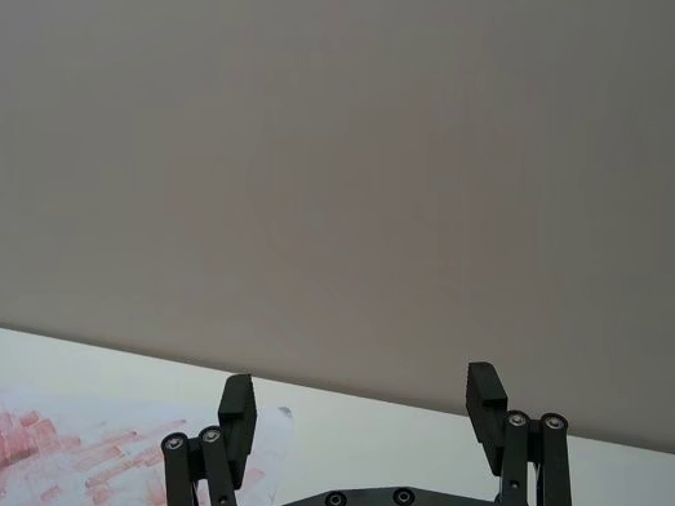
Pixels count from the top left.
Estimate how far from the lens the paper located at (25,453) is. Measure in centimetres. Tell me briefly. -> 37.8 cm from the camera.
In this image, is the point at (425,186) over 87 cm away from the camera? Answer yes or no. -> no
What's the camera depth reading for the point at (629,12), in centimetres? Tell me briefly. -> Its depth is about 28.9 cm.
How far away from the viewer does the point at (22,314) sit, in centimetres? Tell me briefly. -> The point at (22,314) sits about 54.6 cm away.
Which is the more distant of the point at (359,356) and the point at (635,43)? Tell me briefly. -> The point at (359,356) is deeper.
